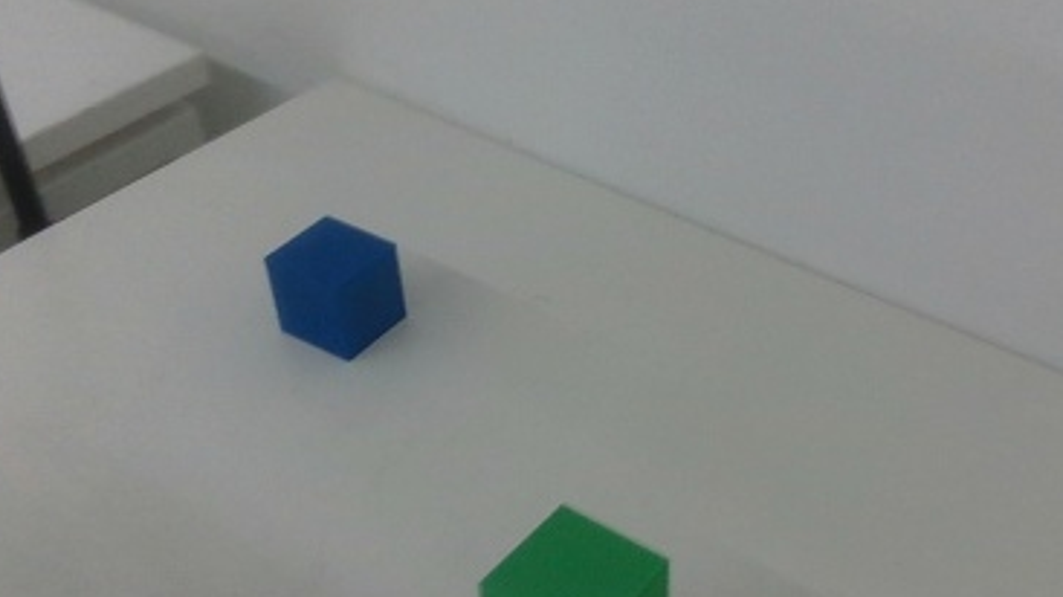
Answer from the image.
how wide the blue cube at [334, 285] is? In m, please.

0.066 metres.

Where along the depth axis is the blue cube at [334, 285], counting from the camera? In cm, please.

67.6 centimetres.

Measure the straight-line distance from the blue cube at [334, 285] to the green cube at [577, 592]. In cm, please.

27.9 centimetres.

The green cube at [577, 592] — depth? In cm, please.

46.6 centimetres.

